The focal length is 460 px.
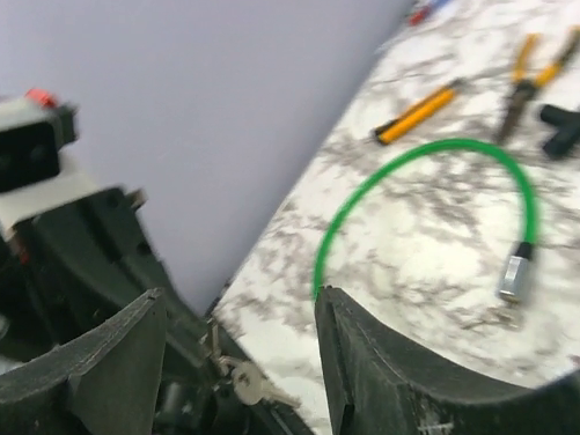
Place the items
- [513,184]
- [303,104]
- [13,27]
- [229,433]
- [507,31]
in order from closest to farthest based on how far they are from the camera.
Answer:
1. [513,184]
2. [229,433]
3. [13,27]
4. [507,31]
5. [303,104]

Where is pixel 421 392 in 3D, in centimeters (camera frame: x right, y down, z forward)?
(1.9, 2.6, 6.6)

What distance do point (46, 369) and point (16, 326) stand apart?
0.288 m

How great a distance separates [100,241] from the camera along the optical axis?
0.770 feet

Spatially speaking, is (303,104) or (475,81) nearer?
(475,81)

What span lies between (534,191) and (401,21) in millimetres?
550

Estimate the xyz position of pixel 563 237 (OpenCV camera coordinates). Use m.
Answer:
(0.254, 0.019, 0.435)

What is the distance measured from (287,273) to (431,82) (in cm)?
35.8

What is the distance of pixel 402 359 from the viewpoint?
8.8 cm

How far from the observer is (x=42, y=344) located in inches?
12.82

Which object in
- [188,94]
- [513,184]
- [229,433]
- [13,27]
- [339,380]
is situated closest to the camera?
[339,380]

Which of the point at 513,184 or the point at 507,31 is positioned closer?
the point at 513,184

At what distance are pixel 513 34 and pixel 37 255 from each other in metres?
0.647

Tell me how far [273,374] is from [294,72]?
0.518 meters

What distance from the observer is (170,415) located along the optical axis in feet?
1.585

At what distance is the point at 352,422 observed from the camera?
0.099m

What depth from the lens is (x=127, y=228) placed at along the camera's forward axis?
0.785 ft

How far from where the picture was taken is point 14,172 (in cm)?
22.9

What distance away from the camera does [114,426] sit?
3.48 inches

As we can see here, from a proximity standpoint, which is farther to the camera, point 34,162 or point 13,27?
point 13,27

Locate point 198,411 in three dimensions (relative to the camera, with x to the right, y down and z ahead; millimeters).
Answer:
(-104, 220, 498)

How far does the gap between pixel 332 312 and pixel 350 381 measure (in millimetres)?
23

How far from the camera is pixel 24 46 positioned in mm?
610
